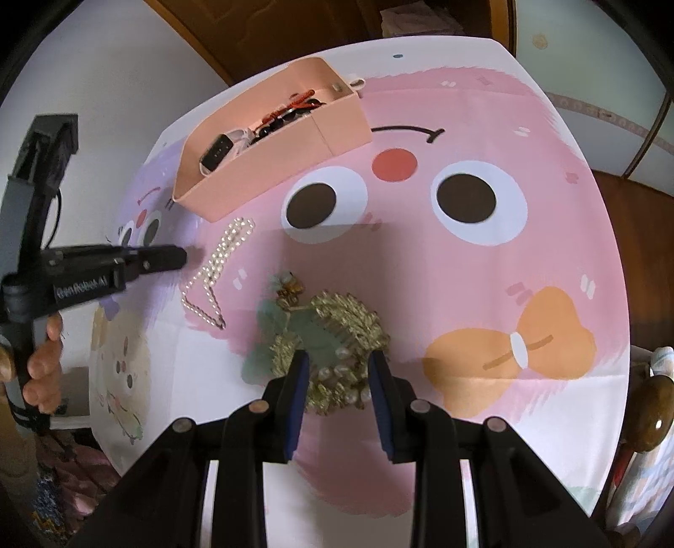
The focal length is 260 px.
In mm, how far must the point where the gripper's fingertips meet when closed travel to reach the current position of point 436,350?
53

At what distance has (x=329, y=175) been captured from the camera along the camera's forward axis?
187 millimetres

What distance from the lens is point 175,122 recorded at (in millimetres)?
379

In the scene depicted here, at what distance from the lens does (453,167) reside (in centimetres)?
15.4

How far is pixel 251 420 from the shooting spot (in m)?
0.069

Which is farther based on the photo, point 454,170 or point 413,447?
point 454,170

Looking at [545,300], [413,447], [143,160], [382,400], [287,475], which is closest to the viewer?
[413,447]

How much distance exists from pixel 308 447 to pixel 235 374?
2.90 inches

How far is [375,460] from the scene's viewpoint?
0.123 metres

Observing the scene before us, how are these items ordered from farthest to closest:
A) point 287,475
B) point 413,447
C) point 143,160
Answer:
1. point 143,160
2. point 287,475
3. point 413,447

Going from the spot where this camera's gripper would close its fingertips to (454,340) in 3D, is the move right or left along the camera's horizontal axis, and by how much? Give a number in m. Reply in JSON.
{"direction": "right", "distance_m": 0.063}

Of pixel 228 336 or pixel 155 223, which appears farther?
pixel 155 223

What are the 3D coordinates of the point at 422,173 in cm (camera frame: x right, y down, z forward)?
(6.0, -8.2, 16.1)

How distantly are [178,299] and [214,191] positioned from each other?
107mm

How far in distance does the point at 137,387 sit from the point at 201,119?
0.418 metres

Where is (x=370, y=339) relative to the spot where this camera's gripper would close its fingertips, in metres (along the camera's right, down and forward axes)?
(0.017, -0.010, 0.010)

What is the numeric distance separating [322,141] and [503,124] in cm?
15.3

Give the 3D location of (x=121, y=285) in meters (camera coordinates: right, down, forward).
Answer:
(-0.118, -0.003, 0.105)

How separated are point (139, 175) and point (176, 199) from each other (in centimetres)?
34.7

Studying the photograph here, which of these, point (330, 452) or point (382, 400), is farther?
point (330, 452)

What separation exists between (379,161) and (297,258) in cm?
9.6

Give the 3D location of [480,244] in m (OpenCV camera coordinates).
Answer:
(0.086, -0.028, 0.136)

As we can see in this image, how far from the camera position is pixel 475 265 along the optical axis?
13.4cm

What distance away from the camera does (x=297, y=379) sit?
9.3 cm

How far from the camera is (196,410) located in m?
0.173

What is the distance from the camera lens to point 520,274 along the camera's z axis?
0.123 m

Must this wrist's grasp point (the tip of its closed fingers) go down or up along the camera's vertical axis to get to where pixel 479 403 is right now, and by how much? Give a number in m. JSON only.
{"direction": "down", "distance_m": 0.024}
